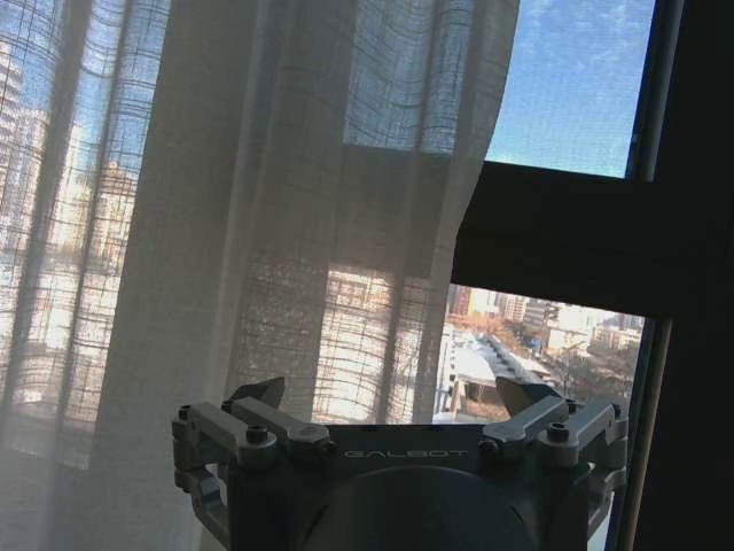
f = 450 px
Can you tell how far the surface at x=296, y=171 is from the camera in m? Digits only.
=> 0.380
0.28m — is the surface at x=382, y=271 closer than that to the camera?
=> Nope.
Estimate the real-world distance between the curtain @ x=254, y=195 and the surface at x=212, y=188. Use m. Digits only.
=> 0.047
depth of the surface at x=426, y=282
Use m. Digits only.
=> 0.380
Measure the straight-line distance from the surface at x=330, y=173 to the surface at x=426, y=282. Use m. Digits only.
=> 0.121
